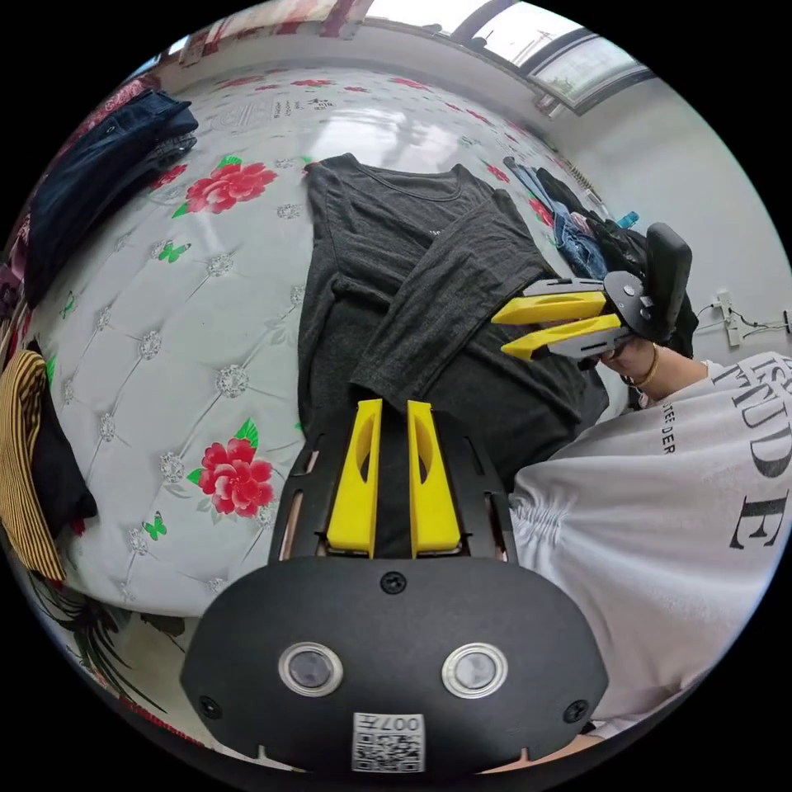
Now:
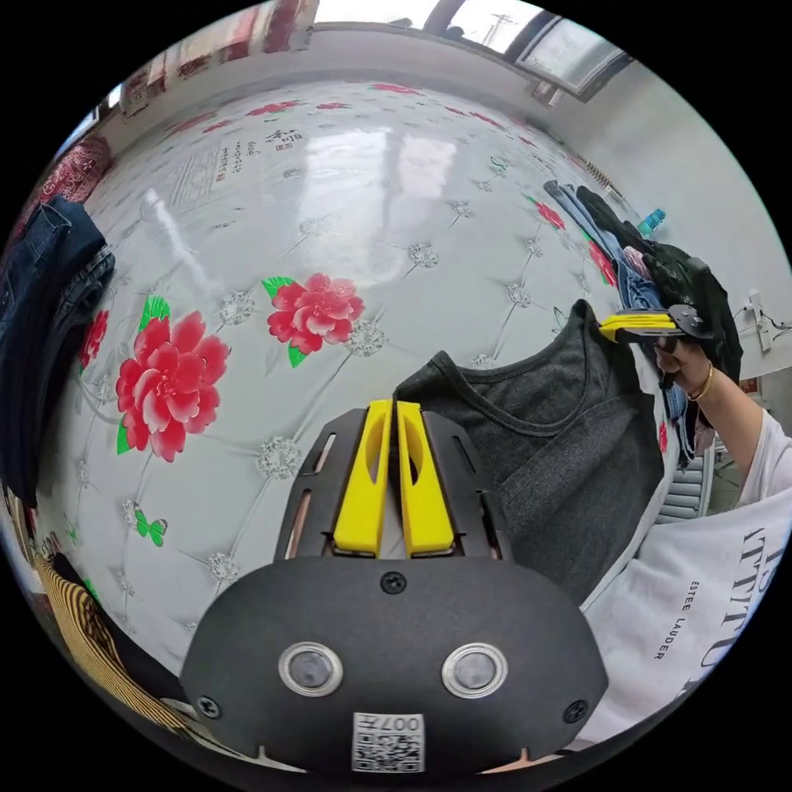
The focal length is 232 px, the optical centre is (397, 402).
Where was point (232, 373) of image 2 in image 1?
[277, 183]
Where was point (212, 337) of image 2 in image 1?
[269, 171]
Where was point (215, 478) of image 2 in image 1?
[246, 218]
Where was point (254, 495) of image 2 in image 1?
[267, 224]
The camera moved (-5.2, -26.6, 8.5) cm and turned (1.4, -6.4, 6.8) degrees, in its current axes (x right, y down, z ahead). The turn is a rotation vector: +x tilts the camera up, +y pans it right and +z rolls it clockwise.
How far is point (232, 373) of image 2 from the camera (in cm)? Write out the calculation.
Match in image 1: (277, 183)
Lens distortion: too large to triangulate
Depth by eye ≈ 15.8 cm
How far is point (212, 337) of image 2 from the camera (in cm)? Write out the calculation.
Match in image 1: (269, 171)
Lens distortion: too large to triangulate
Depth by eye ≈ 15.8 cm
